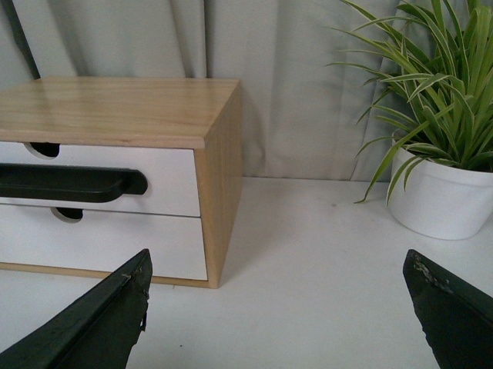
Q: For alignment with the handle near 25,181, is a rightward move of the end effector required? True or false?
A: false
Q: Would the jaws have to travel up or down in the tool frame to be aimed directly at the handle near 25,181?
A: down
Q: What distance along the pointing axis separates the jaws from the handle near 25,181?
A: 191 millimetres
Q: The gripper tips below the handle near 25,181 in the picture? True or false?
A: true
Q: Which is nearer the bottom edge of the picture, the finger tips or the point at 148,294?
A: the point at 148,294
